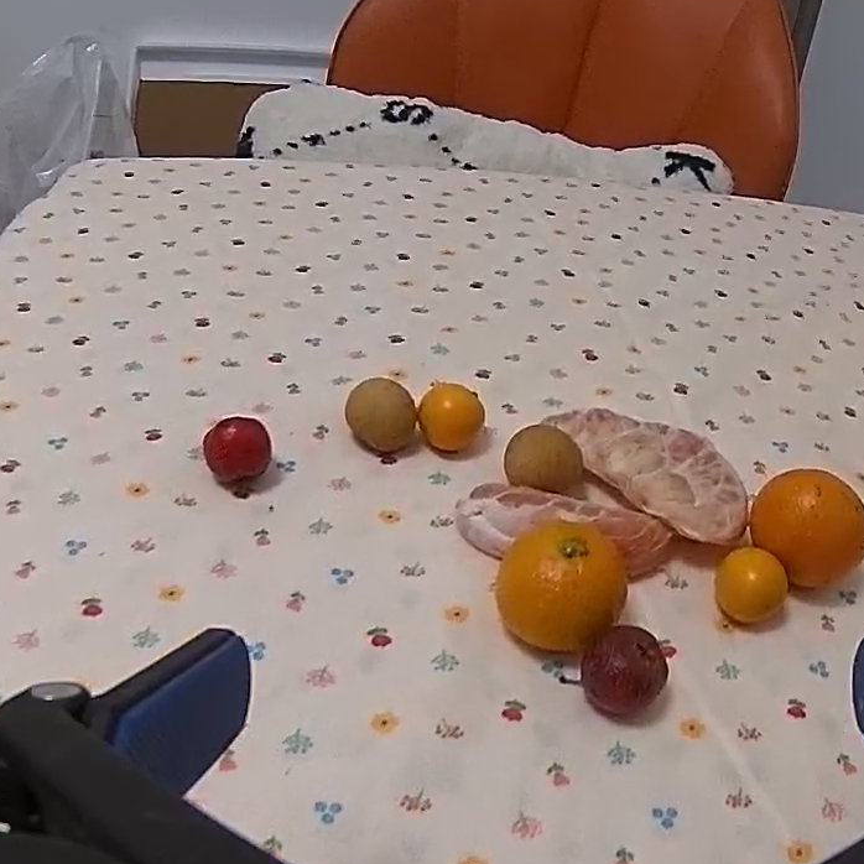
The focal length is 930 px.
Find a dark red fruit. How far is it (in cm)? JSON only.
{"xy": [625, 671], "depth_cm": 24.9}
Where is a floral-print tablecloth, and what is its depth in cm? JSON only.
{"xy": [368, 285], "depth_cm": 44.4}
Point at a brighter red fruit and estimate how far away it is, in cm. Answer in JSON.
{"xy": [238, 448], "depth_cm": 29.7}
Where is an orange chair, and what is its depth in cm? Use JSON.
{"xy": [566, 43], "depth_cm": 90.5}
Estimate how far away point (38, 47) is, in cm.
146.7
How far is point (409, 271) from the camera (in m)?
0.463
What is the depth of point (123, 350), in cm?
35.9
